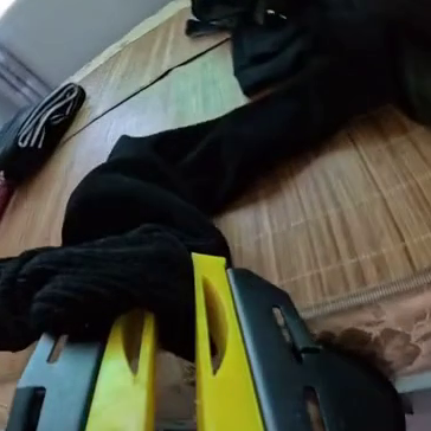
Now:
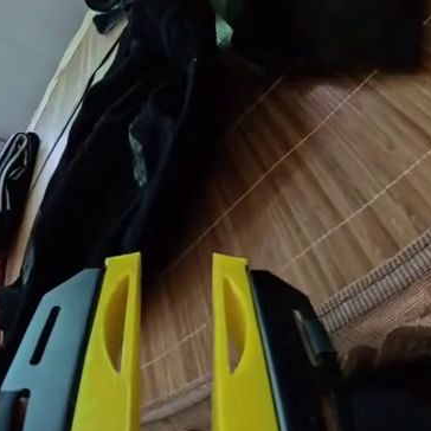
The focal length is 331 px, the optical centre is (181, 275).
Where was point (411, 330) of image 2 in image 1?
[358, 331]
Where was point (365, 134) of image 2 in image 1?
[369, 221]
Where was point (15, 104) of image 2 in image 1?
[66, 50]
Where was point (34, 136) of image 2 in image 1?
[82, 91]
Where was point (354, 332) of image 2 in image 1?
[327, 322]
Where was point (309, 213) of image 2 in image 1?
[322, 251]
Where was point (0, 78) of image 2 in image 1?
[61, 20]
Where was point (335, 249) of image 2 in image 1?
[331, 275]
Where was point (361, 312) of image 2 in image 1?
[335, 311]
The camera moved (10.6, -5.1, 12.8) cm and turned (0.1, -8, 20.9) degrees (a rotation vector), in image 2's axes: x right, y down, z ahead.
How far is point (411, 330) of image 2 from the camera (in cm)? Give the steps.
In image 1: (358, 331)
Lens distortion: too large to triangulate
Estimated depth ≈ 17.6 cm
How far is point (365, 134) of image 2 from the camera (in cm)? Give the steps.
In image 1: (369, 221)
Lens distortion: too large to triangulate
Estimated depth ≈ 19.0 cm
